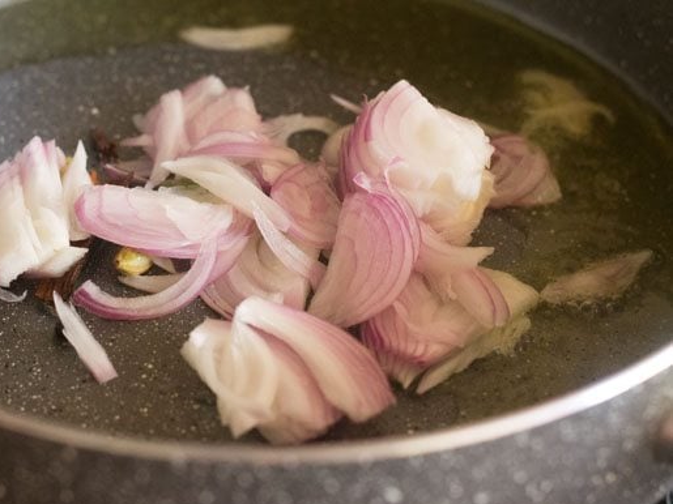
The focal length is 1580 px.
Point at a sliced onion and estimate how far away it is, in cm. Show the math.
Position in the image: (157, 220)
Opposite edges: (76, 209), (245, 231)
Span in the image = sqrt((245 - 76)**2 + (231 - 209)**2) = 170 px
Physical span ~ 4.4 cm
Distance = focal length * physical span / span in the image = 1580 * 4.4 / 170 = 40.9 cm
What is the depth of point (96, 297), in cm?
40.7
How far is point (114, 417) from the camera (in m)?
0.38
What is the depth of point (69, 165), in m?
0.43
